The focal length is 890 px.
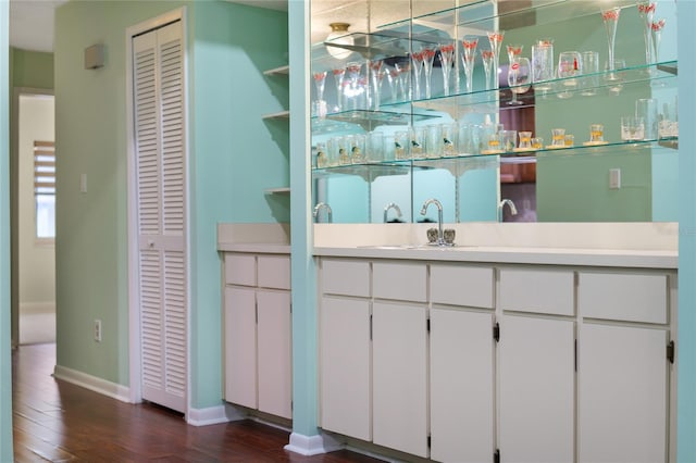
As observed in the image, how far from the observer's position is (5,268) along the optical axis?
2971 mm

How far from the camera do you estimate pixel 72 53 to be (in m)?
5.68

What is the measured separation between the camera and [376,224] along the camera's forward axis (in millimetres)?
4258

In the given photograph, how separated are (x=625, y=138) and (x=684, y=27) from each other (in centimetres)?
72

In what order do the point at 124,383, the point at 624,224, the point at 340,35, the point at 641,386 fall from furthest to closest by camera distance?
1. the point at 124,383
2. the point at 340,35
3. the point at 624,224
4. the point at 641,386

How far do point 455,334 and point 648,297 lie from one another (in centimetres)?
81

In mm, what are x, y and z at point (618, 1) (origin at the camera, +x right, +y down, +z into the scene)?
(1010, -860, 3330)

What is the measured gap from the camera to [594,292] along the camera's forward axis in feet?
9.45

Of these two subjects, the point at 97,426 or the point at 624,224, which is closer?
the point at 624,224

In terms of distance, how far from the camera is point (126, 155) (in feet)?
16.7

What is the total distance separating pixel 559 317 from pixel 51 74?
5.72 m

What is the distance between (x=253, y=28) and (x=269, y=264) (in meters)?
1.33

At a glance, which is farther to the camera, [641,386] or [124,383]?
[124,383]

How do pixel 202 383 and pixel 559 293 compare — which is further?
pixel 202 383

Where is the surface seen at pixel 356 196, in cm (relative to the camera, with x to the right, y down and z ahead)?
(4, -17, 425)

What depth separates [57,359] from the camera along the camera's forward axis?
5.93 meters

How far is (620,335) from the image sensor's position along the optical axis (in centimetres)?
281

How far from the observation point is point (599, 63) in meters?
3.31

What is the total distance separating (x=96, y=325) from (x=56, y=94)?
63.1 inches

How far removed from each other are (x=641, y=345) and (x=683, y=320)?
0.72ft

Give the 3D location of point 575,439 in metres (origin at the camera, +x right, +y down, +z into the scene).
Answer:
(0.75, 0.69, 2.95)

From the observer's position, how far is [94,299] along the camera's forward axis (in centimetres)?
548

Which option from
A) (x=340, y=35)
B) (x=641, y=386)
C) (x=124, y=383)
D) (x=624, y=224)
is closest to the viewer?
(x=641, y=386)
